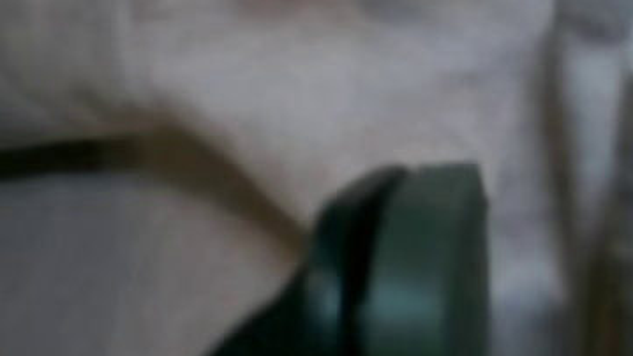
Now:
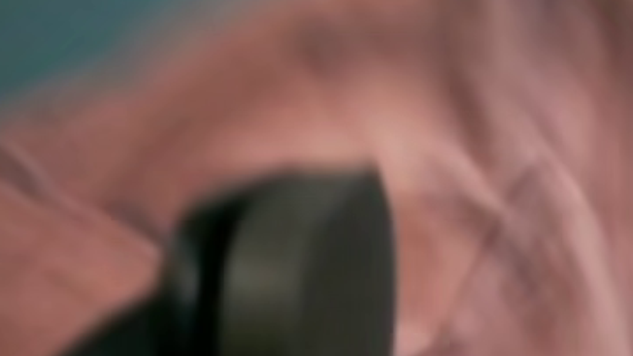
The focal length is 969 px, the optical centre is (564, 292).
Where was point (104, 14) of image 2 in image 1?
out of view
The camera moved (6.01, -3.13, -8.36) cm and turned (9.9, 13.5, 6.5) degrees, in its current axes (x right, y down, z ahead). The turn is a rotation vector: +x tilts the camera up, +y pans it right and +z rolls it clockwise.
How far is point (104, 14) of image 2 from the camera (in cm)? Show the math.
Match in image 1: out of view, so can't triangulate
Depth by eye ≈ 28.0 cm
